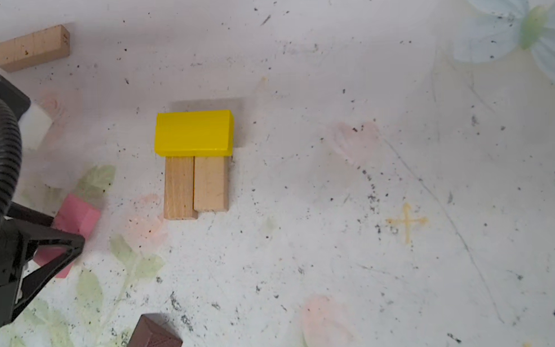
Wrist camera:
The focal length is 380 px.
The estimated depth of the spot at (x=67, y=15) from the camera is 360 mm.
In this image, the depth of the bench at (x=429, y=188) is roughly 292 mm.
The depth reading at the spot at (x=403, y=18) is 323 mm.
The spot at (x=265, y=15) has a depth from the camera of 336 mm.
